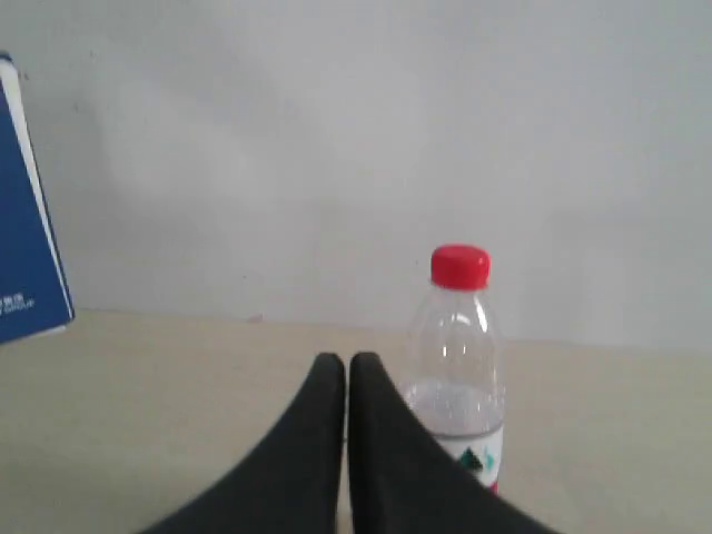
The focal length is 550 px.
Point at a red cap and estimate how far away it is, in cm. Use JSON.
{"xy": [458, 266], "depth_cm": 29.0}
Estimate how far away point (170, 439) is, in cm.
50.5
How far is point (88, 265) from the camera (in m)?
0.742
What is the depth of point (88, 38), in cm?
63.5
